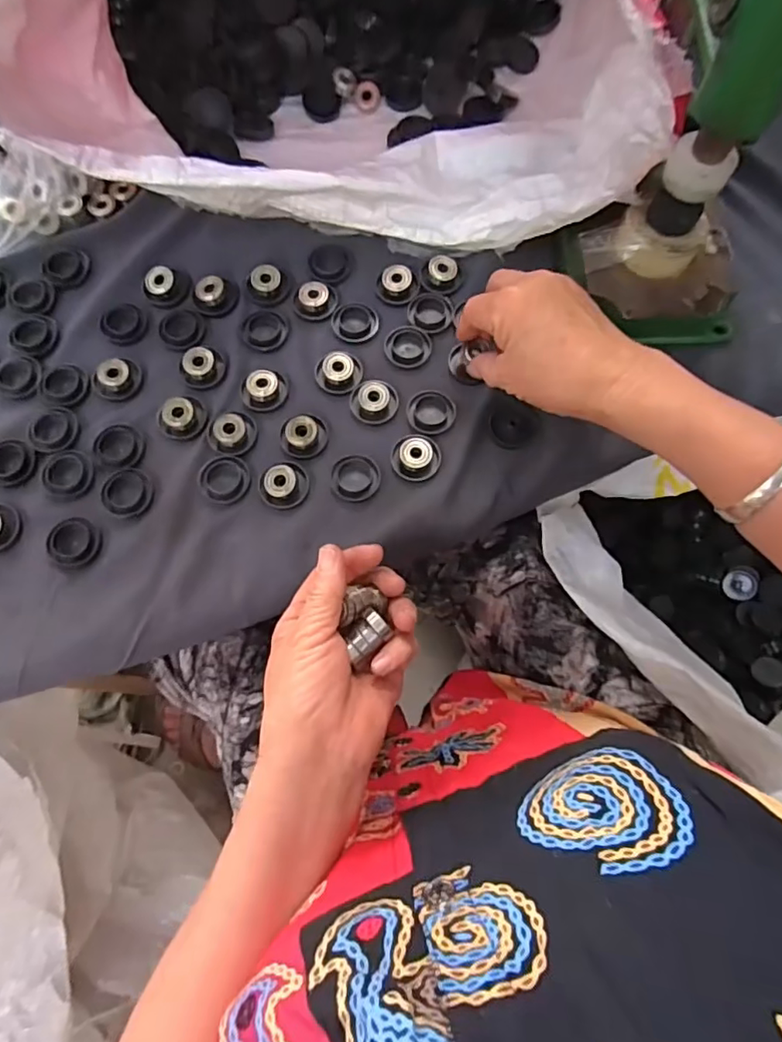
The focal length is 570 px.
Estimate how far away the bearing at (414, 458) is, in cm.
39.3
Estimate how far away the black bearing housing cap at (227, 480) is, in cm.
38.9
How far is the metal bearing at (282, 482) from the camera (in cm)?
38.3
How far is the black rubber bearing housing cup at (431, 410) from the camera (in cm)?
41.0
